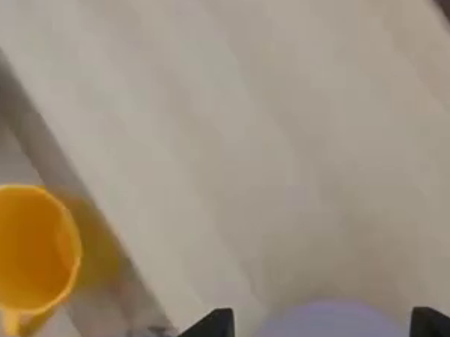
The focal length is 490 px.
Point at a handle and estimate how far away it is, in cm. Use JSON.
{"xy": [20, 324], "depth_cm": 35.1}
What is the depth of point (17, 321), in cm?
34.8
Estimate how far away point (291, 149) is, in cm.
24.4
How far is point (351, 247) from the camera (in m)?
0.24
